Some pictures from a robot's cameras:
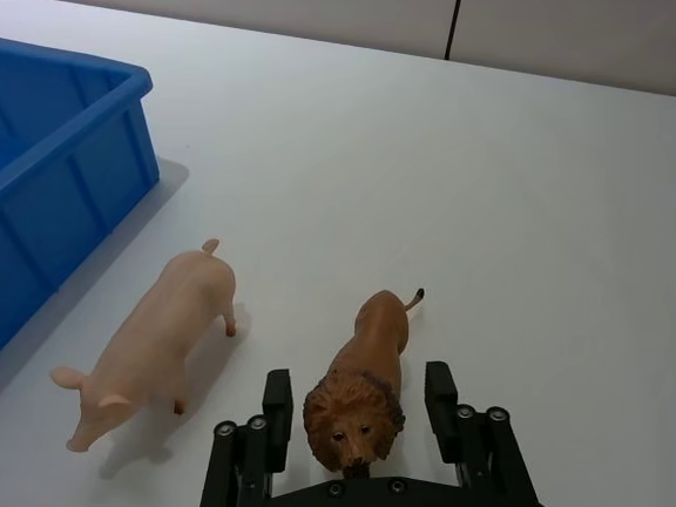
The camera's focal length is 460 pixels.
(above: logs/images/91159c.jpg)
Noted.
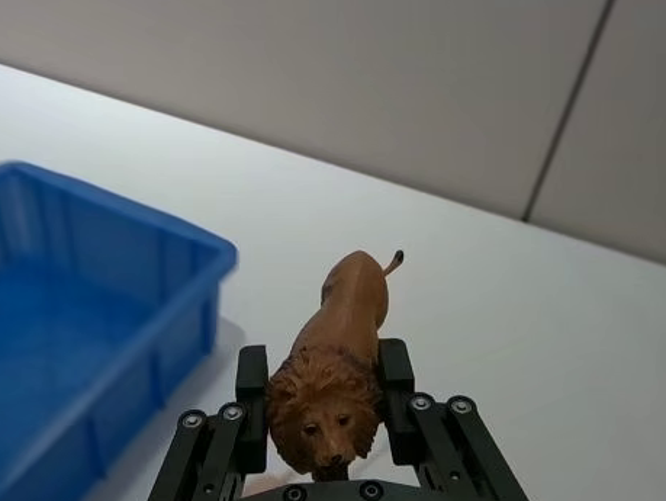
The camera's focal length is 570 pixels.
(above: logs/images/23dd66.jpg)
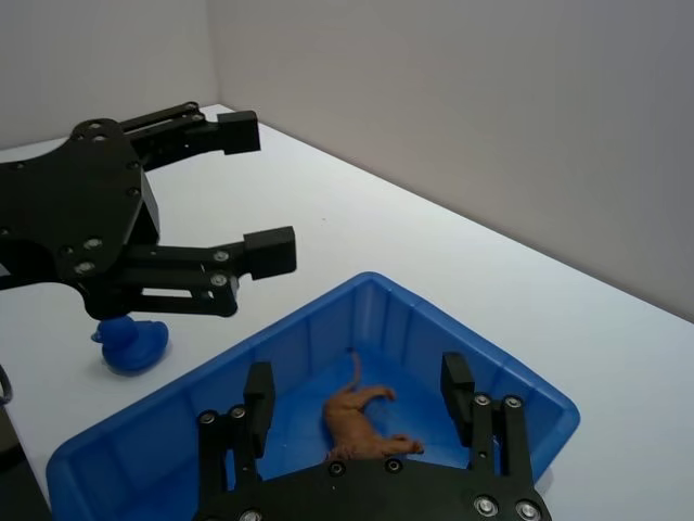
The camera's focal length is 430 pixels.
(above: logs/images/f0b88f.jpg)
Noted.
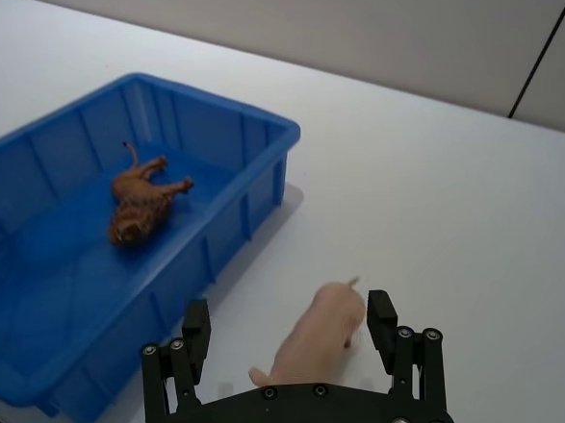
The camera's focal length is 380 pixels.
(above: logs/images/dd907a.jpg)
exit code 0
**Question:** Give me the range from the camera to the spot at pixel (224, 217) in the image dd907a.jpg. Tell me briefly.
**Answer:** 246 millimetres, roughly.

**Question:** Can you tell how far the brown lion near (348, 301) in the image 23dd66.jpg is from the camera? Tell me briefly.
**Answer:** Estimated at 179 millimetres.

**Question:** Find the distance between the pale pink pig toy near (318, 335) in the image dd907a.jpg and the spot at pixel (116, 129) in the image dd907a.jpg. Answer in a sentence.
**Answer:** That's roughly 267 millimetres.

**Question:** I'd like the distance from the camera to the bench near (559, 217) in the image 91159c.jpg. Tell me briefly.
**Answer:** 302 millimetres from the camera.

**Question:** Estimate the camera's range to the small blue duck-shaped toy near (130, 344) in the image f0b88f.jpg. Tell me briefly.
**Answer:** Maybe 330 millimetres.

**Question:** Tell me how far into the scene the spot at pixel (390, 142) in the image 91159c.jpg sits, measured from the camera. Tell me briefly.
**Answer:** Roughly 358 millimetres.

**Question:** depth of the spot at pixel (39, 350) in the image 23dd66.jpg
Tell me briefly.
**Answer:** Estimated at 334 millimetres.

